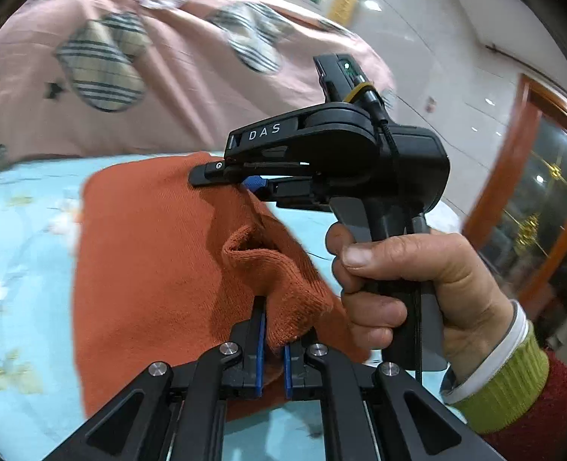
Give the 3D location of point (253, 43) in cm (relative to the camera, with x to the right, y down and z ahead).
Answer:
(-5.6, -39.4, 36.9)

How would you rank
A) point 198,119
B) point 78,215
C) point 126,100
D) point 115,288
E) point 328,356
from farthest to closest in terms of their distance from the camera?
point 198,119
point 126,100
point 78,215
point 115,288
point 328,356

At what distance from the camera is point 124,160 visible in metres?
0.335

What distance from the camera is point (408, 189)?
10.8 centimetres

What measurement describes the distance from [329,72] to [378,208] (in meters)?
0.090

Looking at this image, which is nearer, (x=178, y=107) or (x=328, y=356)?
(x=328, y=356)

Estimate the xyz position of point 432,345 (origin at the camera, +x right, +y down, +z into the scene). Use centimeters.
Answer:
(7.6, 5.6, 8.9)

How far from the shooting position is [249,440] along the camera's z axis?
12.2 cm

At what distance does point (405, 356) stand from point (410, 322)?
0.057ft

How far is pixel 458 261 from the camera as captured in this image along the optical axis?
9.2 cm

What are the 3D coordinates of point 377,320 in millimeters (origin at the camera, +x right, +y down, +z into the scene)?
(46, 43, 99)

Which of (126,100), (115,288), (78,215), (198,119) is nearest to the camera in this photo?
(115,288)

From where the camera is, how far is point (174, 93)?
1.103ft

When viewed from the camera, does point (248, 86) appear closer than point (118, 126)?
No

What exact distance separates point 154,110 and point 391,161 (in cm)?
41.5

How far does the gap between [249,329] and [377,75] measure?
0.835 metres

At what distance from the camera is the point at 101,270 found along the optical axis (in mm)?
142

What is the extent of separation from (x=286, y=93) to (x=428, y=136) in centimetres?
46.4

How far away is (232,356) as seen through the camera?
0.067 meters

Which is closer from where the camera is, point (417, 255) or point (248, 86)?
point (417, 255)

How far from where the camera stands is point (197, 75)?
35.1 centimetres

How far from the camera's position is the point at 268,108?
1.539 ft
